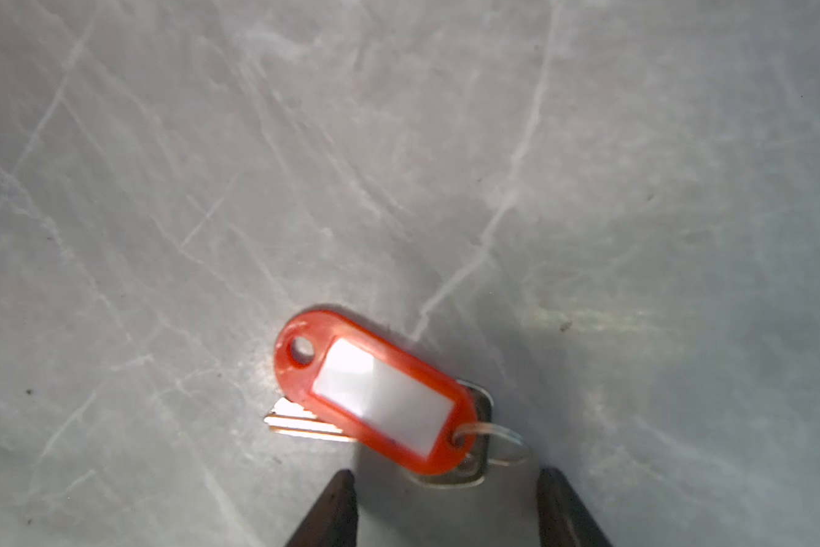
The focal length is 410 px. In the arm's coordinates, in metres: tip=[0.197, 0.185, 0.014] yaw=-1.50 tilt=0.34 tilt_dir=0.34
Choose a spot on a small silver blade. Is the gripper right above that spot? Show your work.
Small silver blade: at (304, 425)
Going straight down, the gripper lands at: (442, 478)
Gap right in the picture ≈ -0.033 m
Gap up in the picture ≈ 0.011 m
Picture right, in the arm's axes = (cos(yaw), sin(yaw)) = (cos(-1.50), sin(-1.50)) = (0.071, -0.997)
Picture up, in the arm's axes = (-sin(yaw), cos(yaw)) = (0.997, 0.071)
Move = gap right × picture right + gap up × picture up = -0.033 × (0.071, -0.997) + 0.011 × (0.997, 0.071) = (0.009, 0.034) m
New position = tip + move = (0.197, 0.185) + (0.009, 0.034) = (0.206, 0.219) m
Length of the move = √(0.009² + 0.034²) = 0.035 m
Lined up (within 0.02 m)? 0.035 ≥ 0.02, so no
